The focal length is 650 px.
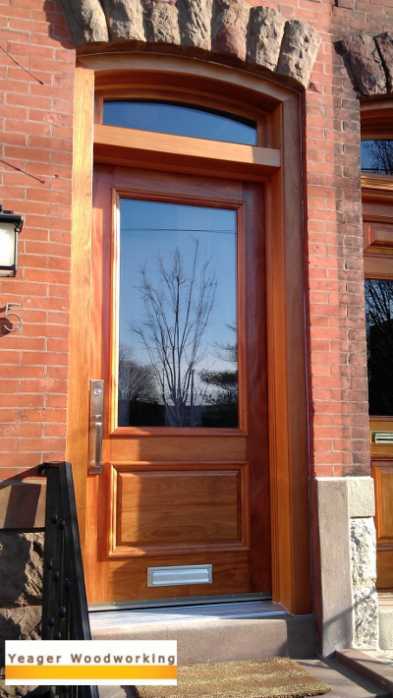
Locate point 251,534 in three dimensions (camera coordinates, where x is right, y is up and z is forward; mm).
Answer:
(307, -1041, 3629)

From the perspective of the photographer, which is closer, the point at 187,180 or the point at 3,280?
the point at 3,280

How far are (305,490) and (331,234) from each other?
4.75ft

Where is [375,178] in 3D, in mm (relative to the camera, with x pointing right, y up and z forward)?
(1145, 1088, 4121)

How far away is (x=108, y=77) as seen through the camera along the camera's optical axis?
3.60 metres

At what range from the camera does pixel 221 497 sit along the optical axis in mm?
3613

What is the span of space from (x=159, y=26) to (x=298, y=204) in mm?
1225

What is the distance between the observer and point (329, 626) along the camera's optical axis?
3.33m

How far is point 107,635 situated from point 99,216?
217cm

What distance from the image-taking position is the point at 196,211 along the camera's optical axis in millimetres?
3836

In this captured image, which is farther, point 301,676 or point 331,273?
point 331,273

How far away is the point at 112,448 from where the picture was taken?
3.47 m

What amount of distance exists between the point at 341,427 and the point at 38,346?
1.69m

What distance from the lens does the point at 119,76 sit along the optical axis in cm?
362

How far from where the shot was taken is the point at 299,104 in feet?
12.5

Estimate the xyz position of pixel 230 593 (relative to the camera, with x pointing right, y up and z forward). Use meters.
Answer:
(0.19, -1.34, 3.55)

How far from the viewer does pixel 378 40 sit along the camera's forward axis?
12.9 ft

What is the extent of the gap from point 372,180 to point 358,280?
0.80 metres

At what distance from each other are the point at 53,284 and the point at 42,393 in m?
0.55

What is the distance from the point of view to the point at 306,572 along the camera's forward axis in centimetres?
345
